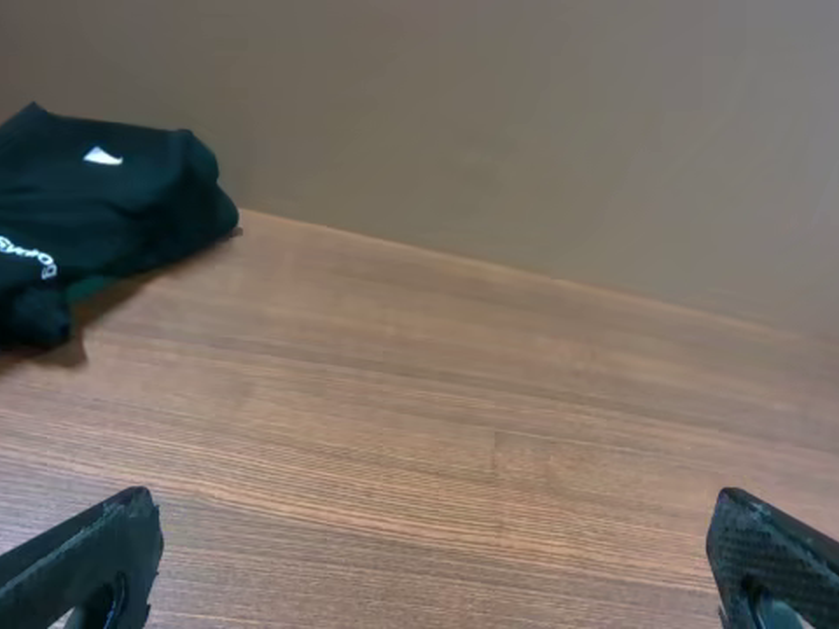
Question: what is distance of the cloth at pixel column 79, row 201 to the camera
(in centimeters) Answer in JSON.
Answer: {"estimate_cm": 42}

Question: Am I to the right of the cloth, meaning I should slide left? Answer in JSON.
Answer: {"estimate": true}

